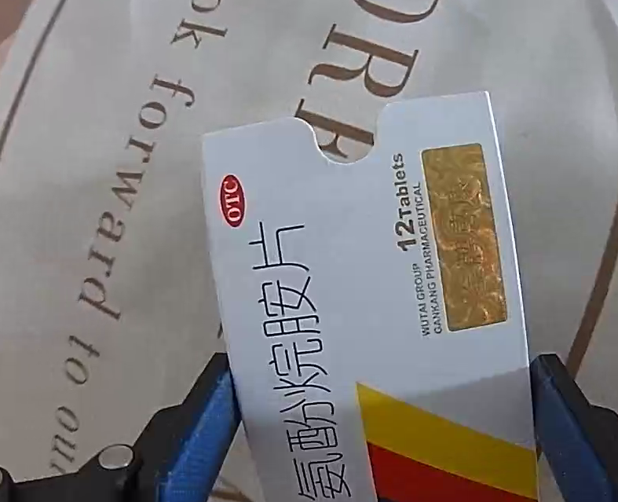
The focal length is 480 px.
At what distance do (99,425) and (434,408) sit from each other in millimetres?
128

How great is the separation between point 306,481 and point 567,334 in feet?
0.295

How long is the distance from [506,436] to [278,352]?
63 mm

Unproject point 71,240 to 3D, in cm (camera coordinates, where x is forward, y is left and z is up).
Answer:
(17.4, 9.4, 0.3)

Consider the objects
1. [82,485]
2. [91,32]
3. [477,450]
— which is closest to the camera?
[82,485]

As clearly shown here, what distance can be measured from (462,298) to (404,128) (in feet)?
0.151

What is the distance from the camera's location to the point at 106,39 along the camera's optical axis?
6.97 inches

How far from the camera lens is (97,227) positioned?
0.171 meters

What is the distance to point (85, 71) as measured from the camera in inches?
6.99

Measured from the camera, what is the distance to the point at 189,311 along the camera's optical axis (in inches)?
6.27

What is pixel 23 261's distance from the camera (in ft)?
0.588

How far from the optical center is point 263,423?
4.94 inches

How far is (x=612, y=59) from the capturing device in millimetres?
134

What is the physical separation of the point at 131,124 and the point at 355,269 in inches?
4.14

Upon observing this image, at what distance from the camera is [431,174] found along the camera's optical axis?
11.9 cm

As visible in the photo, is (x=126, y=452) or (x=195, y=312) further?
(x=195, y=312)

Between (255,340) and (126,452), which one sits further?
(255,340)

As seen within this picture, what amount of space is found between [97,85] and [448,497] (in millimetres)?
189

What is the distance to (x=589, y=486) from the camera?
7.1 centimetres

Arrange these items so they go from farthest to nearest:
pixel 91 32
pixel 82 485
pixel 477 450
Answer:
pixel 91 32, pixel 477 450, pixel 82 485

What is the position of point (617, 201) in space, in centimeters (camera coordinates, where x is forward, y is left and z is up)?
(13.2, -9.8, 1.5)

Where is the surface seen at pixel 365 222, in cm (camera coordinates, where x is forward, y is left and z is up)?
(12.2, -1.4, 0.7)

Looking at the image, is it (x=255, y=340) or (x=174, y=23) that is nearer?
(x=255, y=340)
